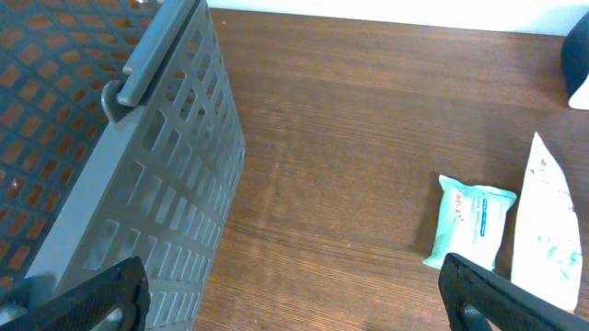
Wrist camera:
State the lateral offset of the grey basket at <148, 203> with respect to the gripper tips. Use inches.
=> 3.8 in to the left
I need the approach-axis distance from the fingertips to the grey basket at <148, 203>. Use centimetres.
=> About 9.6 cm
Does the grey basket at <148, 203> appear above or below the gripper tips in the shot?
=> Above
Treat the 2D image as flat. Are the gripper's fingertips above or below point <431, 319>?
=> Above
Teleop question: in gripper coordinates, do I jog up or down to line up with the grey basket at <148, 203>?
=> Down
